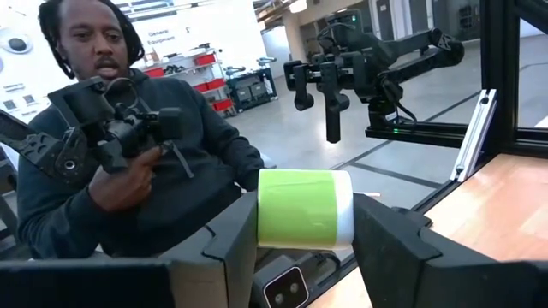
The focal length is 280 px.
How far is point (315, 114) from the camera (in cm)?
454.4
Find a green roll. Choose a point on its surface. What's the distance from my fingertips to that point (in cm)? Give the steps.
Where the fingertips would meet: pixel (302, 203), depth ≈ 10.9 cm
Green roll: pixel (305, 200), depth ≈ 10.0 cm
Forward = object depth − fingertip depth = 10.0 − 10.9 = -0.9 cm
Right of the fingertips ≈ 0.0 cm
Down from the fingertips ≈ -0.3 cm
Distance = √(forward² + right² + down²) = √((-0.9)² + 0.0² + (-0.3)²) = 0.9 cm
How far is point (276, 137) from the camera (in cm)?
398.9
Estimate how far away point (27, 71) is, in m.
3.528
